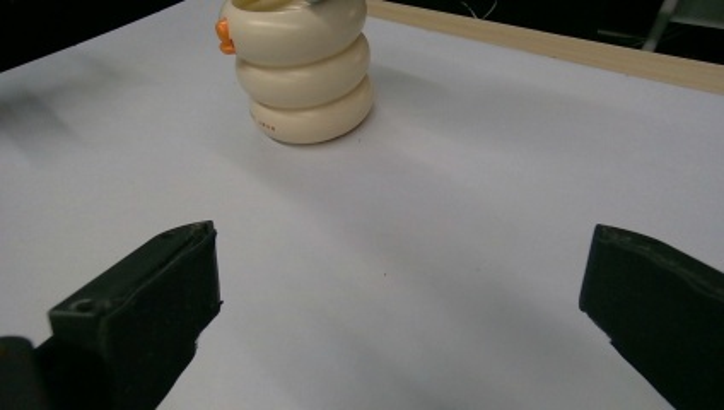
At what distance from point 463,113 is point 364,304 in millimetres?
184

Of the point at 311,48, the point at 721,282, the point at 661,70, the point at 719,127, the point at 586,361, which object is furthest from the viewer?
the point at 661,70

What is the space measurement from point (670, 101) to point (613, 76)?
4.8cm

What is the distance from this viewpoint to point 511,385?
0.164 meters

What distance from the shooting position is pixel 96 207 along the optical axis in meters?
0.274

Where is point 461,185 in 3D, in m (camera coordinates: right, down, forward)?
(0.067, -0.013, 0.248)

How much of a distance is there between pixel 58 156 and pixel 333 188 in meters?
0.259

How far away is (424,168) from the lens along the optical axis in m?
0.264

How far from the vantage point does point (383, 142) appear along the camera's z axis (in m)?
0.288

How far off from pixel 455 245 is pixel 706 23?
5.122ft

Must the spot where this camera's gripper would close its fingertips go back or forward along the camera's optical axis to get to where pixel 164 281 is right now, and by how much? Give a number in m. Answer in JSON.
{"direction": "back", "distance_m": 0.047}

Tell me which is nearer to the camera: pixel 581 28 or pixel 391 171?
pixel 391 171

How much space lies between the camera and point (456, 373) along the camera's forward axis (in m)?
0.170

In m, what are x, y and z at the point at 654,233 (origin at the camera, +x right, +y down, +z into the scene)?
(0.165, 0.016, 0.207)

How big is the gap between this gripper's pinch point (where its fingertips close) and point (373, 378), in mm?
95

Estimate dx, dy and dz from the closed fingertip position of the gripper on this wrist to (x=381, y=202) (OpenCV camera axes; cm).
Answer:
(0.4, -0.8, 13.4)

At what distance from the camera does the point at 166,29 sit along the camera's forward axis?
0.503 m

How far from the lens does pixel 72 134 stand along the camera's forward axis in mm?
348

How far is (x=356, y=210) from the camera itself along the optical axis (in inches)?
9.60

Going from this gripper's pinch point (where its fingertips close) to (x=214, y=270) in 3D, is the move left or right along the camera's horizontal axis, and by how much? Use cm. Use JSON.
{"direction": "left", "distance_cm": 4.1}

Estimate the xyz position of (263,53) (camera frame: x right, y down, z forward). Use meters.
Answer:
(-0.062, -0.096, 0.235)

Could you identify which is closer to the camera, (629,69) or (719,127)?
(719,127)

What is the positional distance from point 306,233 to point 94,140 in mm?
243

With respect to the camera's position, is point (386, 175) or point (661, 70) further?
point (661, 70)

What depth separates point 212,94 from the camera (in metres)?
0.368

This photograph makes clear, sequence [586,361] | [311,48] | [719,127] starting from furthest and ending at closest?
[719,127], [311,48], [586,361]

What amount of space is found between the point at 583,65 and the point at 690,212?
6.86 inches
